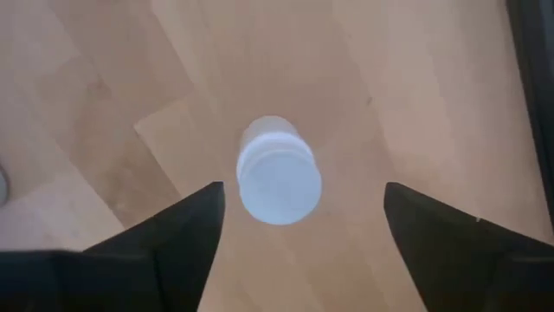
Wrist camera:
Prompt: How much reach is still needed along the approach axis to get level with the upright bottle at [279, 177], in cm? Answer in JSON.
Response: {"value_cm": 1.3}

